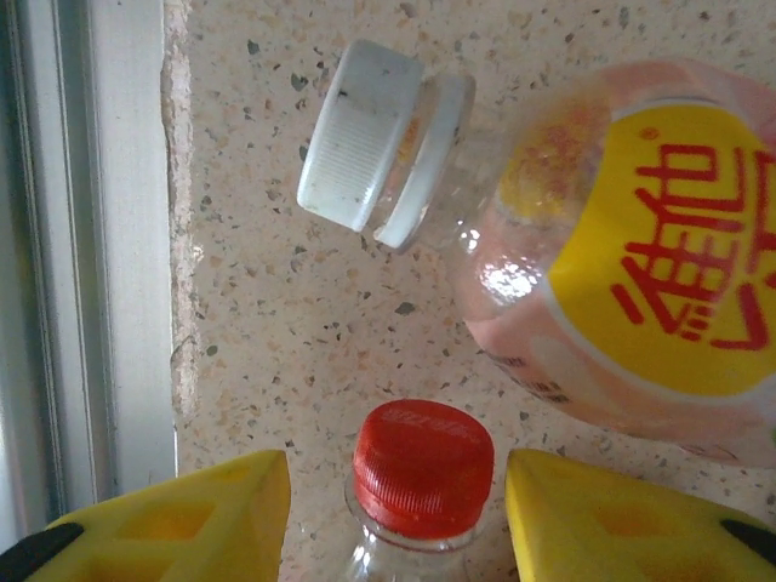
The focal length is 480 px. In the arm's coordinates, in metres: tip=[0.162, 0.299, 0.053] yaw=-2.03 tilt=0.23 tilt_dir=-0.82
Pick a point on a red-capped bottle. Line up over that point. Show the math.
Red-capped bottle: at (422, 467)
Spot straight below the gripper: (396, 472)
Error right in the image: about 0.004 m
Error up in the image: about 0.002 m
Image right, in the arm's axes = (cos(yaw), sin(yaw)) = (cos(-2.03), sin(-2.03)) = (-0.443, -0.896)
Image up, in the arm's axes = (-sin(yaw), cos(yaw)) = (0.896, -0.443)
Move = error right * image right + error up * image up = 0.004 * (-0.443, -0.896) + 0.002 * (0.896, -0.443) = (0.000, -0.004) m
Goal = tip + move = (0.162, 0.299) + (0.000, -0.004) = (0.162, 0.295) m
Distance to move = sqrt(0.000^2 + (-0.004)^2) = 0.004 m
Already lined up (within 0.02 m)? 0.004 < 0.02, so yes
